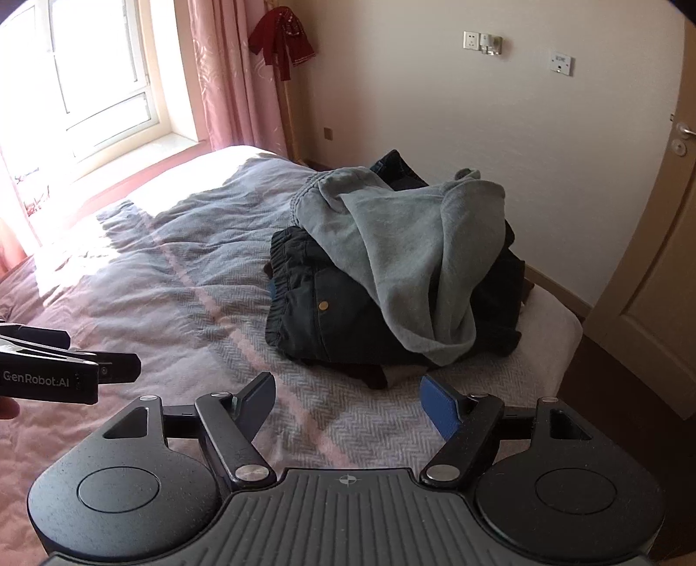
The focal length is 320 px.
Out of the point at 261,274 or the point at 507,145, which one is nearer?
the point at 261,274

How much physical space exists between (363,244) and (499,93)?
115.3 cm

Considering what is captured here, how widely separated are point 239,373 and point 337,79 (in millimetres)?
1826

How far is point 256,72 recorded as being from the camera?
4.934 feet

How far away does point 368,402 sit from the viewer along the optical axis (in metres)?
0.470

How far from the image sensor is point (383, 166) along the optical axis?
62.2 centimetres

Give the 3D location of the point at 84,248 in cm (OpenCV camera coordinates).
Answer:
(-91.8, -19.2, 82.7)

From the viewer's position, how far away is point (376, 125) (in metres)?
1.647

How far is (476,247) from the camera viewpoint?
39.9cm

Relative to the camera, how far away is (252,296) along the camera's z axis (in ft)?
2.092

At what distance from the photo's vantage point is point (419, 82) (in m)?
1.281

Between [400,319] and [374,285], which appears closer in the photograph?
[400,319]

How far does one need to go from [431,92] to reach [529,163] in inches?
22.65

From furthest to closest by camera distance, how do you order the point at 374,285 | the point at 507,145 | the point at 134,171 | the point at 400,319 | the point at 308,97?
the point at 308,97 → the point at 134,171 → the point at 507,145 → the point at 374,285 → the point at 400,319

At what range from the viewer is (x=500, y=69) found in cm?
96.5

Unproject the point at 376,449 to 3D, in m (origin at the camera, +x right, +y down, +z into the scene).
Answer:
(0.037, 0.198, 0.411)

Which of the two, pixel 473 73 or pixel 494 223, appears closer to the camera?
pixel 494 223

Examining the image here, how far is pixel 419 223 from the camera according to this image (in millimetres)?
453

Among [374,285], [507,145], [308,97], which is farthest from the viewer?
[308,97]

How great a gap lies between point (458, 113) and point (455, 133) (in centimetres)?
10.3

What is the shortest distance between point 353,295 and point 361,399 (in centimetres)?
15.7

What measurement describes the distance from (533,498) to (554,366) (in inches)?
22.09

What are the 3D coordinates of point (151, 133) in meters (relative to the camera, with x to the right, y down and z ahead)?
(-1.543, -1.330, 1.908)
